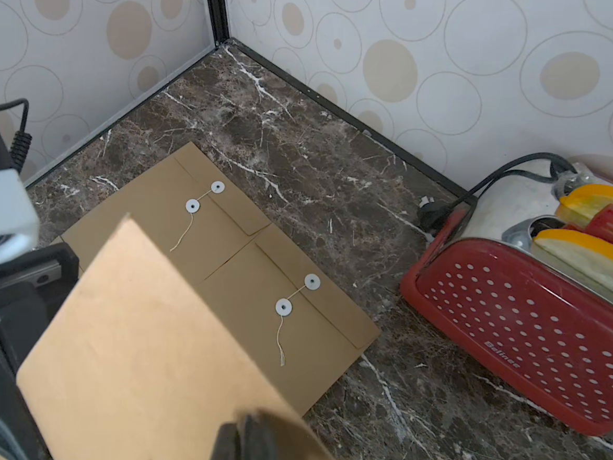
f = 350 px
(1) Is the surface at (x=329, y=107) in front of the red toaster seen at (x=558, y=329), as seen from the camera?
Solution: no
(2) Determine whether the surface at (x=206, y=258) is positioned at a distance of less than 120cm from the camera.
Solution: yes
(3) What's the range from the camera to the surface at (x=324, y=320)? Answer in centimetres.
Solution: 54.1
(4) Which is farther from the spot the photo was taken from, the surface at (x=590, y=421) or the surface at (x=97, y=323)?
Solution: surface at (x=590, y=421)
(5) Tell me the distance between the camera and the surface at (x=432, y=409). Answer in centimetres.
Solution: 50.4
